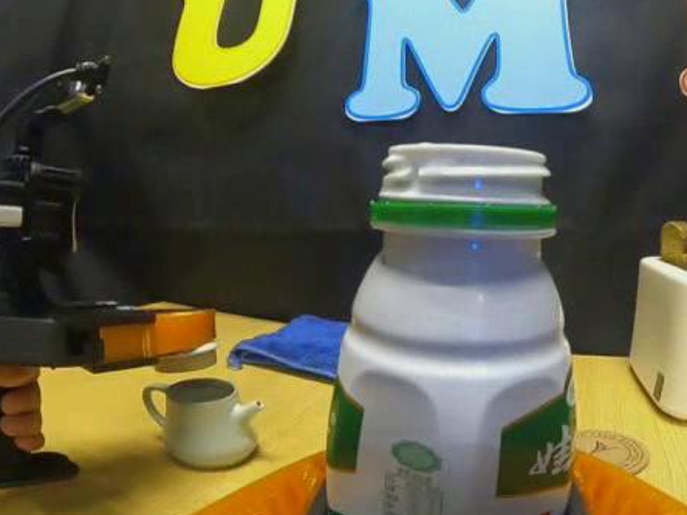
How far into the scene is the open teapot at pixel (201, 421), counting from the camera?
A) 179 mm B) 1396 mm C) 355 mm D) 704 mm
C
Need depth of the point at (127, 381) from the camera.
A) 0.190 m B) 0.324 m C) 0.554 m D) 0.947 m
C
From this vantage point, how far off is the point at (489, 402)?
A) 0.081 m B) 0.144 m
A
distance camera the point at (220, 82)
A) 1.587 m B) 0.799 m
B
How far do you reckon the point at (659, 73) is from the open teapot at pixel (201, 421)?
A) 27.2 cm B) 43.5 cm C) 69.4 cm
C
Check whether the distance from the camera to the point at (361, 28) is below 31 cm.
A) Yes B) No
B
